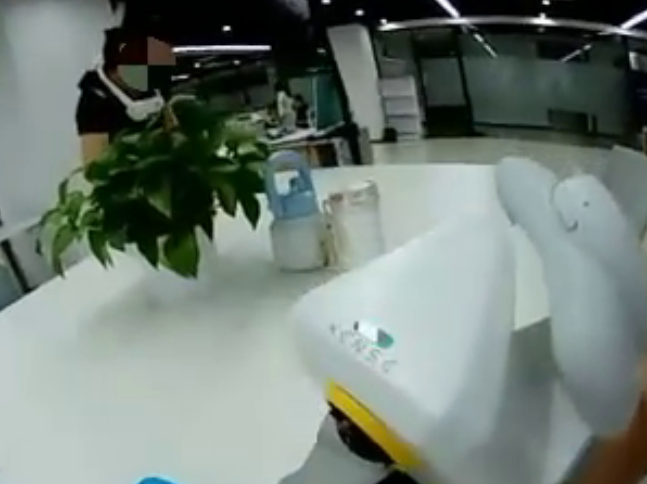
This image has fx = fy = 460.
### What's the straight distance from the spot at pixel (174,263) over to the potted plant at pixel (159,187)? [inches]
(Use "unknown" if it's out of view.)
4.9in

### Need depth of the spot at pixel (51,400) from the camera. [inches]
19.9in

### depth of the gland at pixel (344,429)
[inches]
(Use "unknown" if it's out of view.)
unknown

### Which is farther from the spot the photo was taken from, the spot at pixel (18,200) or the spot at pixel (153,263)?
the spot at pixel (18,200)

